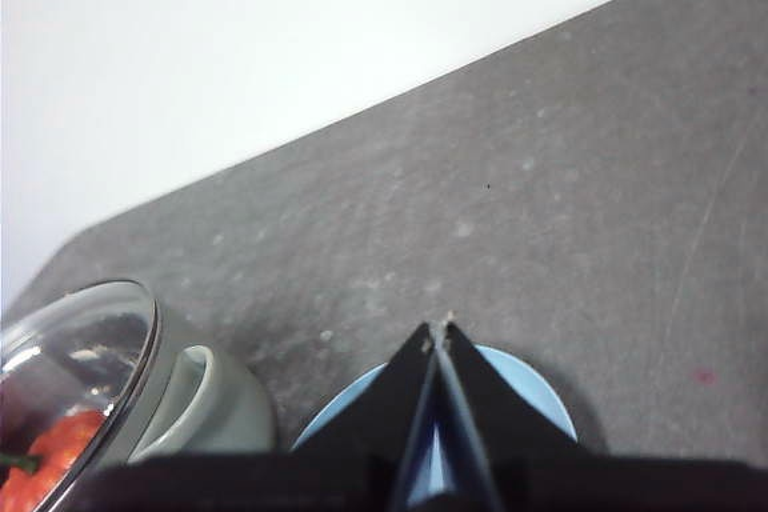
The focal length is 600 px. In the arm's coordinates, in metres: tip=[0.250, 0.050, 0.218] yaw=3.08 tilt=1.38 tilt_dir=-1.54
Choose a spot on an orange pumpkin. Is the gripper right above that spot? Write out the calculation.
Orange pumpkin: at (44, 466)
Where the gripper would land: below the image
Error right in the image ≈ -0.309 m
Error up in the image ≈ 0.123 m
Image right, in the arm's axes = (cos(yaw), sin(yaw)) = (cos(3.08), sin(3.08)) = (-0.998, 0.062)
Image up, in the arm's axes = (-sin(yaw), cos(yaw)) = (-0.062, -0.998)
Move = error right × image right + error up × image up = -0.309 × (-0.998, 0.062) + 0.123 × (-0.062, -0.998) = (0.301, -0.142) m
New position = tip + move = (0.250, 0.050) + (0.301, -0.142) = (0.551, -0.092) m
Distance to move = √(0.301² + (-0.142)²) = 0.333 m
Lined up (within 0.02 m)? 0.333 ≥ 0.02, so no
